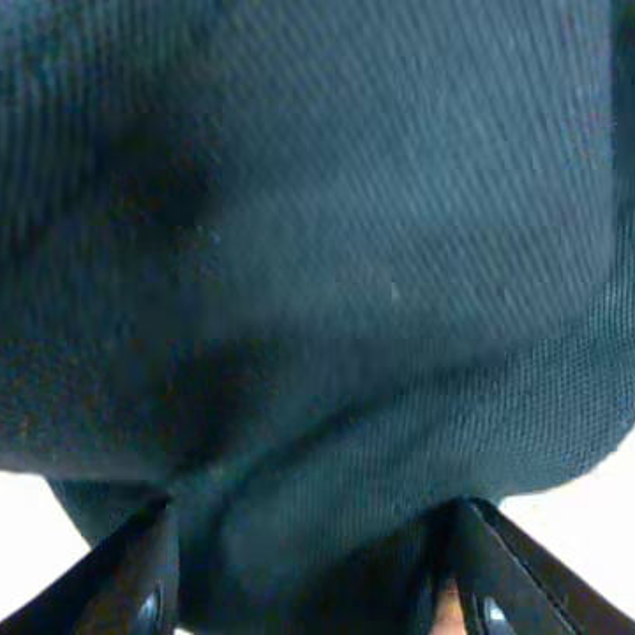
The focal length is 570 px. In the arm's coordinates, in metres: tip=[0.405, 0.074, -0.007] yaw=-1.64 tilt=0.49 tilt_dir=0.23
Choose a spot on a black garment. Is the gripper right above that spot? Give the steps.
Black garment: pixel (277, 258)
Where the gripper would land: (328, 525)
Offset right in the image ≈ -0.004 m
Offset up in the image ≈ 0.043 m
Image right, in the arm's axes = (cos(yaw), sin(yaw)) = (cos(-1.64), sin(-1.64)) = (-0.069, -0.998)
Image up, in the arm's axes = (-sin(yaw), cos(yaw)) = (0.998, -0.069)
Move = offset right × image right + offset up × image up = -0.004 × (-0.069, -0.998) + 0.043 × (0.998, -0.069) = (0.043, 0.001) m
Goal = tip + move = (0.405, 0.074) + (0.043, 0.001) = (0.448, 0.075) m
Length of the move = √(0.043² + 0.001²) = 0.043 m
Lined up (within 0.02 m)? 0.043 ≥ 0.02, so no
